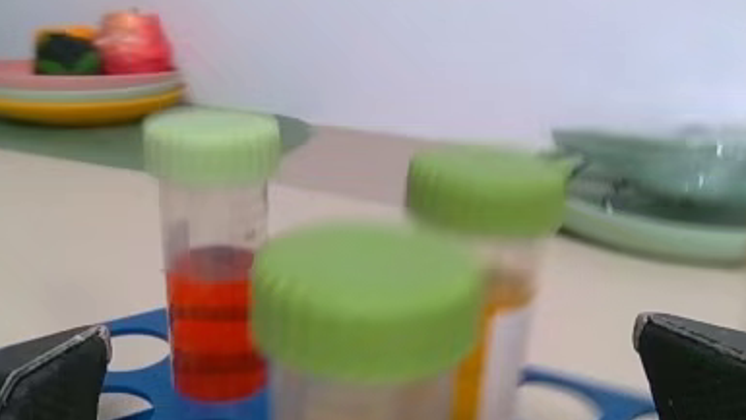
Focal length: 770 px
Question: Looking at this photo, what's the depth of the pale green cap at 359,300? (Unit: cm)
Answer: 10.6 centimeters

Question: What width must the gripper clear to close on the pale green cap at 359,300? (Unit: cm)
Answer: 3.4 centimeters

